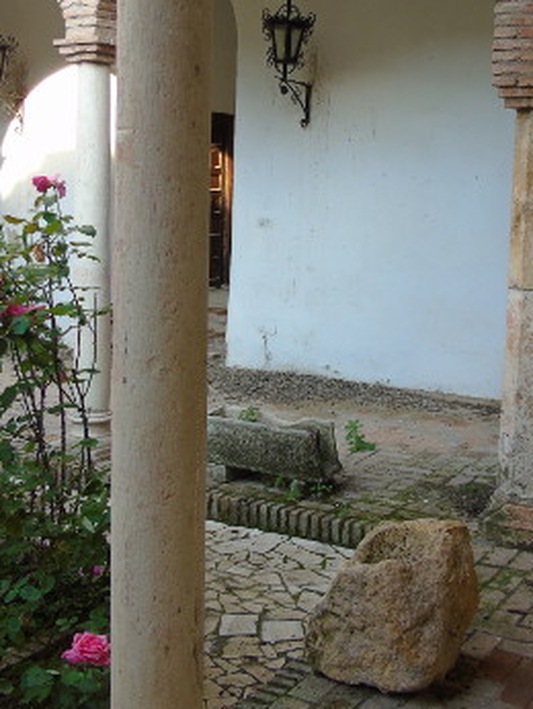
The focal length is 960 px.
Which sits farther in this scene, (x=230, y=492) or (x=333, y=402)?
(x=333, y=402)

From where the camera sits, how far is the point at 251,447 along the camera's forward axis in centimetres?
581

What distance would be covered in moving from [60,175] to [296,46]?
3359mm

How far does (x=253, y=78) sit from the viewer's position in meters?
9.53

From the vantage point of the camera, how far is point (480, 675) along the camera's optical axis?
3.72 meters

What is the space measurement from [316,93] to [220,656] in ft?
21.5

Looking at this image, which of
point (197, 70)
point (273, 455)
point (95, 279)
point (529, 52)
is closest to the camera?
point (197, 70)

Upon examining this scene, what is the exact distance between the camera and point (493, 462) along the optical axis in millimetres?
6663

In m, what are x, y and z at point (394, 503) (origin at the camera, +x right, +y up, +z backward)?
(0.77, -0.89, -5.70)

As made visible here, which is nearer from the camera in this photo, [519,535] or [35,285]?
[35,285]

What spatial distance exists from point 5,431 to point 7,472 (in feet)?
0.47

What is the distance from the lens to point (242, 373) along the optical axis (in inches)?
380

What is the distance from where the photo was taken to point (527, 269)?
5042 millimetres

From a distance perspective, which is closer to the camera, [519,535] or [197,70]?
[197,70]

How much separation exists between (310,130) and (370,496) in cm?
465

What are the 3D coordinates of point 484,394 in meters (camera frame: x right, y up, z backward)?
(1.97, -0.36, -8.52)

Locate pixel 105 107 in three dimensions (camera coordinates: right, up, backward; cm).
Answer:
(-112, 173, -676)

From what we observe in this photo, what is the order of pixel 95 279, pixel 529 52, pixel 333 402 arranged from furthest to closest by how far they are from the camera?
pixel 333 402 > pixel 95 279 > pixel 529 52

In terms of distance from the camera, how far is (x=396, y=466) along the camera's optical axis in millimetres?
6530

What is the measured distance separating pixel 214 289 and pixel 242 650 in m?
9.19

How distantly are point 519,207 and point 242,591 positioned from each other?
96.8 inches

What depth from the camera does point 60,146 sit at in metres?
11.0

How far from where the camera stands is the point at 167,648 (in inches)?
94.5
